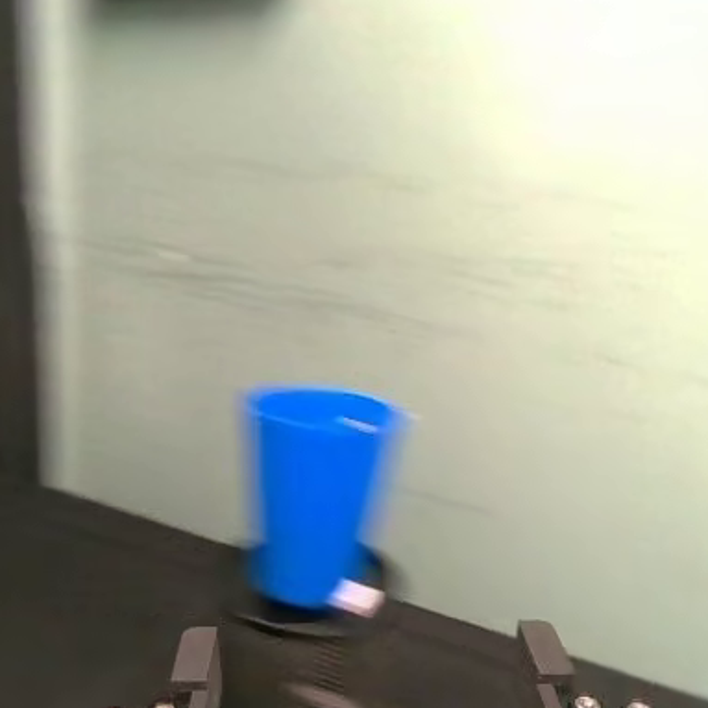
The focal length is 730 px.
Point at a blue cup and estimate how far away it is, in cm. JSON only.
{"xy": [320, 442], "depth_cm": 26.8}
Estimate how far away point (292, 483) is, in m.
0.277
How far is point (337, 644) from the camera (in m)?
0.291
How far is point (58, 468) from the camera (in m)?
1.063
